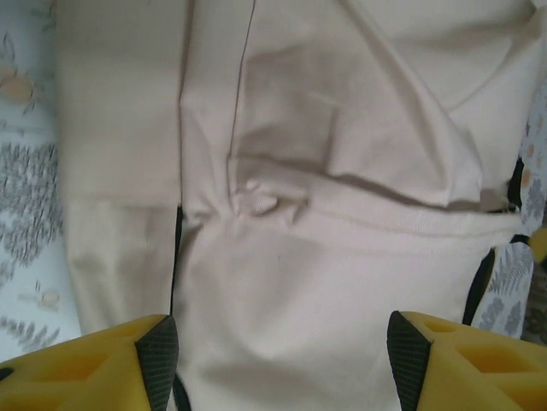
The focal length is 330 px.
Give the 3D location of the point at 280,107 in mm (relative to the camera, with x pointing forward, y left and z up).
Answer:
(178, -2, 53)

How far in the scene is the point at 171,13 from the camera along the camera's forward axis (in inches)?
6.14

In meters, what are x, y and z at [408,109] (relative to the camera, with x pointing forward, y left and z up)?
(0.179, -0.072, 0.052)

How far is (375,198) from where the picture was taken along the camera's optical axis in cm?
18.2

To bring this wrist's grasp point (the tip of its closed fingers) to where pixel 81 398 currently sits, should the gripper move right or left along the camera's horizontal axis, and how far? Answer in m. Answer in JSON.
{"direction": "left", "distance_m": 0.034}

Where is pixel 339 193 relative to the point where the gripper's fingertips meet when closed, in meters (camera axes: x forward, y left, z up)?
(0.078, -0.031, 0.041)

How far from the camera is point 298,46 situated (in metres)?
0.176

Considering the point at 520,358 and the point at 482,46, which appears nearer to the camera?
the point at 520,358

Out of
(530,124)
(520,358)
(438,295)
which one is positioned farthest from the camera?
(530,124)

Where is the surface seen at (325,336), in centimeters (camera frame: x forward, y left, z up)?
(21.7, -3.2, -8.5)

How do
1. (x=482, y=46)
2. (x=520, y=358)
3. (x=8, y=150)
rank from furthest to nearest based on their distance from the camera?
1. (x=482, y=46)
2. (x=8, y=150)
3. (x=520, y=358)

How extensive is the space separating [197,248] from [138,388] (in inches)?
4.20

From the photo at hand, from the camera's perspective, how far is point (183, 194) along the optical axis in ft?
0.562

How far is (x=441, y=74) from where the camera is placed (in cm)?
19.1

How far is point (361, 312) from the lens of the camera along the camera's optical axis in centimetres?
22.9

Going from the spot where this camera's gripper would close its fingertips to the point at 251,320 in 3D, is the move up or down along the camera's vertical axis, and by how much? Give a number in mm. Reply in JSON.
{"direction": "down", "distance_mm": 31}

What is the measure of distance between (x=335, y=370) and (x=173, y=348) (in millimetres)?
175

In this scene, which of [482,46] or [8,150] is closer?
[8,150]

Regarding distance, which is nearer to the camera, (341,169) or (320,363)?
(341,169)

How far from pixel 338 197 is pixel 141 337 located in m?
0.121

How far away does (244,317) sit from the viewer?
0.619ft

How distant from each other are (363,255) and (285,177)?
3.05 inches

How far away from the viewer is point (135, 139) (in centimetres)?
16.0

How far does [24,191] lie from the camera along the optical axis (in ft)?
0.514

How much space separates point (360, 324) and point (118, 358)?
19.5 cm

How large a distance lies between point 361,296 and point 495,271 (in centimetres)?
35.5

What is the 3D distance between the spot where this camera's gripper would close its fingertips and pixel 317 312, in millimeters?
120
